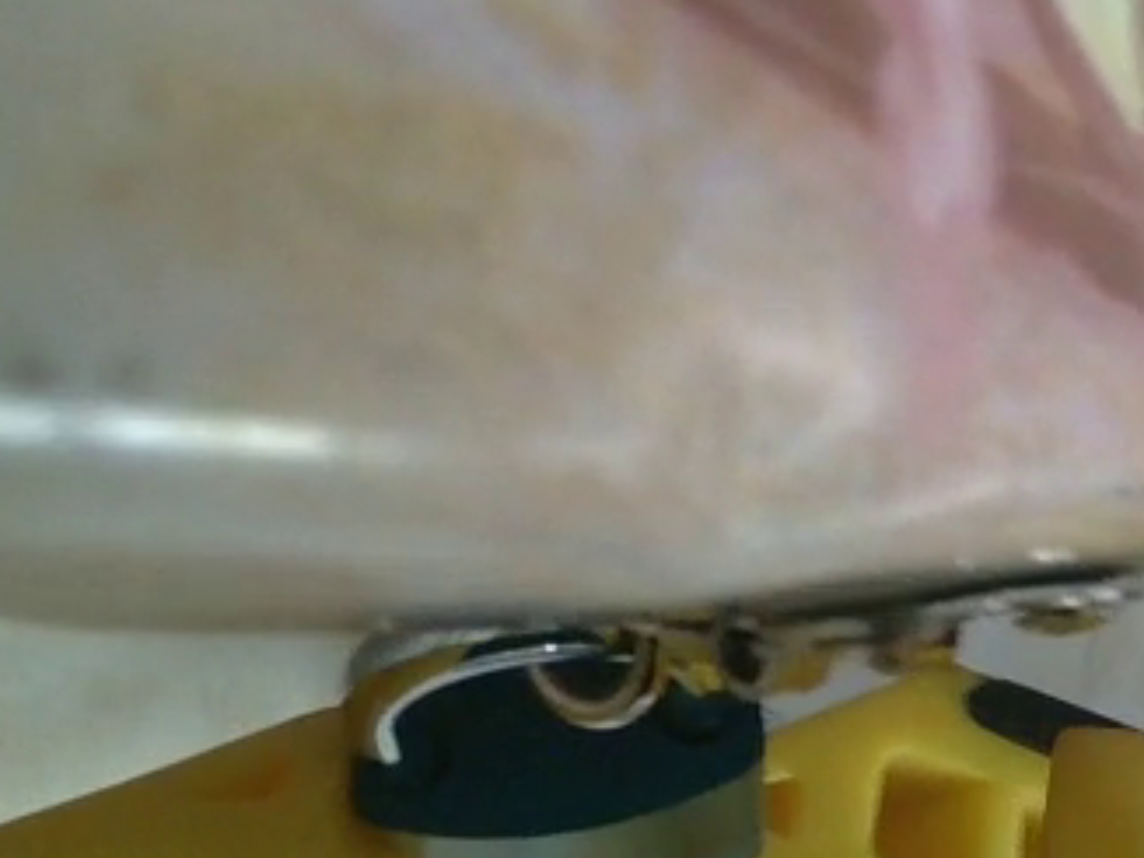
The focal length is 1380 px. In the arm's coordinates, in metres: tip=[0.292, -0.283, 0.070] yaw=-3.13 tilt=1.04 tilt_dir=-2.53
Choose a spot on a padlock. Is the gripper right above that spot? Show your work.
Padlock: pixel (561, 779)
Spot straight below the gripper: (249, 682)
Gap right in the image ~ -0.018 m (measured in the arm's xy plane; from this camera angle, the point appears right of the landing spot)
Gap up in the image ~ 0.005 m (measured in the arm's xy plane; from this camera angle, the point appears below the landing spot)
Image right, in the arm's axes = (cos(yaw), sin(yaw)) = (cos(-3.13), sin(-3.13)) = (-1.000, -0.012)
Image up, in the arm's axes = (-sin(yaw), cos(yaw)) = (0.012, -1.000)
Move = gap right * image right + gap up * image up = -0.018 * (-1.000, -0.012) + 0.005 * (0.012, -1.000) = (0.018, -0.005) m
Target = tip + move = (0.292, -0.283) + (0.018, -0.005) = (0.310, -0.288) m
Length of the move = sqrt(0.018**2 + (-0.005)**2) = 0.019 m
Lined up (within 0.02 m)? 0.019 < 0.02, so yes
